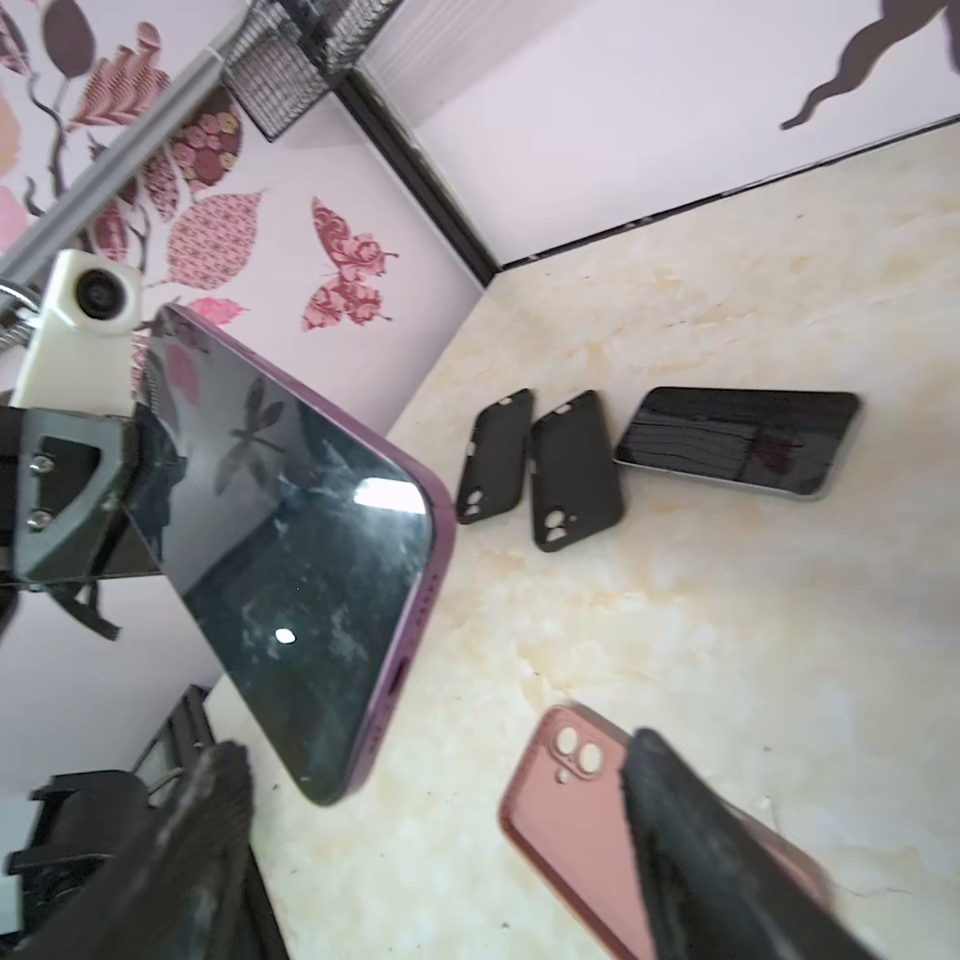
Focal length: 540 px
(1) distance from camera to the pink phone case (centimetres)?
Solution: 29.1 cm.
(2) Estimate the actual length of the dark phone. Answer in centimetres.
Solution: 14.2 cm.
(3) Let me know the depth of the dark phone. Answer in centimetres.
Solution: 34.9 cm.
